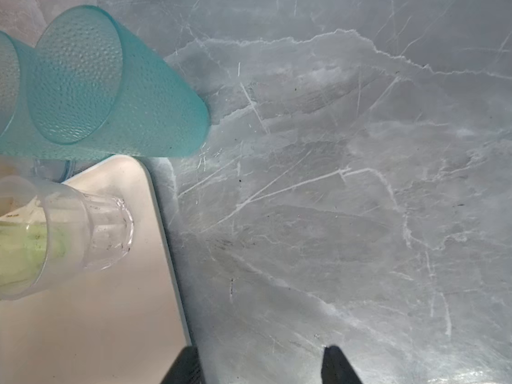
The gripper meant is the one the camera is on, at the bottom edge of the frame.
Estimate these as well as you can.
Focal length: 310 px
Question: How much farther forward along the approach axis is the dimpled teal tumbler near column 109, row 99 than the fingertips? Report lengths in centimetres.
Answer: 11.5 cm

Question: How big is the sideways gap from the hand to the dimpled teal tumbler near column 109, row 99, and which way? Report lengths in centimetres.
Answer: 8.6 cm left

